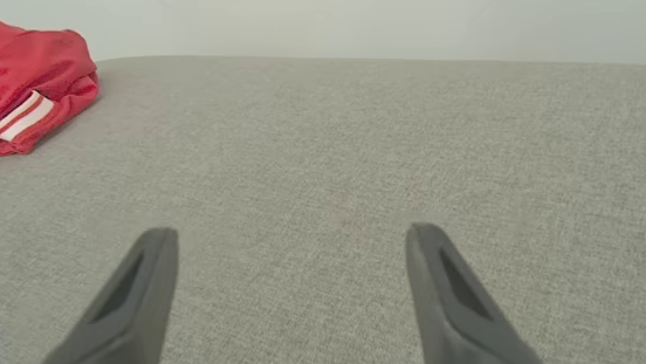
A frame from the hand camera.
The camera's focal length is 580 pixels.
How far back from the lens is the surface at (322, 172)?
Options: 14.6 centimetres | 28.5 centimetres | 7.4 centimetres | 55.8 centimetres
28.5 centimetres
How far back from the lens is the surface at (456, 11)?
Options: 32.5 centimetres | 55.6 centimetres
55.6 centimetres
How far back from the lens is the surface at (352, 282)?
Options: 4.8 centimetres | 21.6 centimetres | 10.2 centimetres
21.6 centimetres
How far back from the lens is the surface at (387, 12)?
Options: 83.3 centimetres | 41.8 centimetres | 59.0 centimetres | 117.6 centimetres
59.0 centimetres
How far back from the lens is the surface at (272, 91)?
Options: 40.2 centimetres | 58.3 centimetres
40.2 centimetres
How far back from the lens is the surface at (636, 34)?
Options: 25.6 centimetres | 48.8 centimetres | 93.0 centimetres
48.8 centimetres
